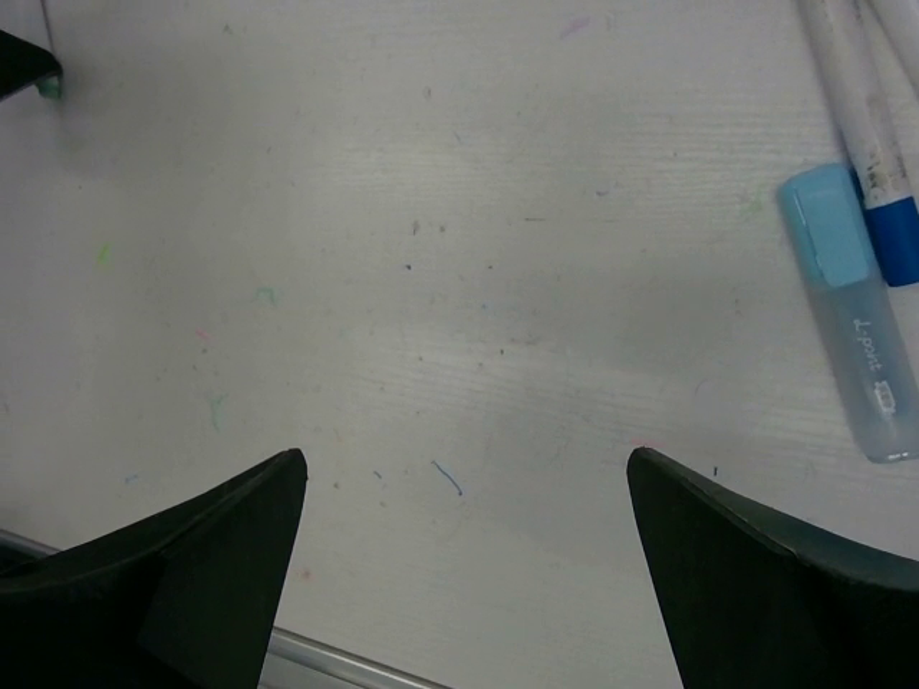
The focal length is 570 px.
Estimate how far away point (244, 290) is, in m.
0.338
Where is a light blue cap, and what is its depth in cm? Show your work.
Location: (822, 208)
Edge pixels: (809, 171), (845, 285)
Size in pixels = √((845 − 809)² + (285 − 171)²) = 120 px
True size ≈ 4.5 cm
Depth = focal length × true size / size in pixels = 570 × 4.5 / 120 = 21.4 cm
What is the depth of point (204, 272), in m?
0.348
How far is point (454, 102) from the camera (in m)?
0.269
